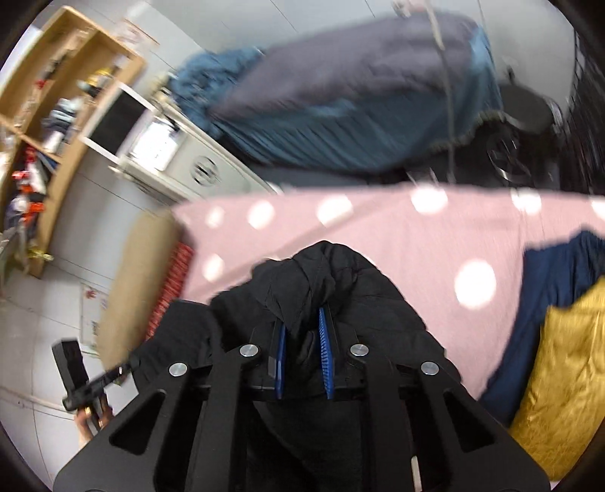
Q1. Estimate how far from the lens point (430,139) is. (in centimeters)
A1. 58.8 centimeters or so.

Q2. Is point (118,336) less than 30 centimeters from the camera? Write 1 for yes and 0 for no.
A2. 0

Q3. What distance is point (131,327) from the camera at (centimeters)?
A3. Point (131,327) sits about 53.8 centimeters away.

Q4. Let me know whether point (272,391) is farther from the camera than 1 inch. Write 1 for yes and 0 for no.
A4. 1

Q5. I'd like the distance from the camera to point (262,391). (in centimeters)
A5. About 6.3 centimeters.

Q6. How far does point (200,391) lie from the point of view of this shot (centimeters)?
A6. Maybe 6.1 centimeters.

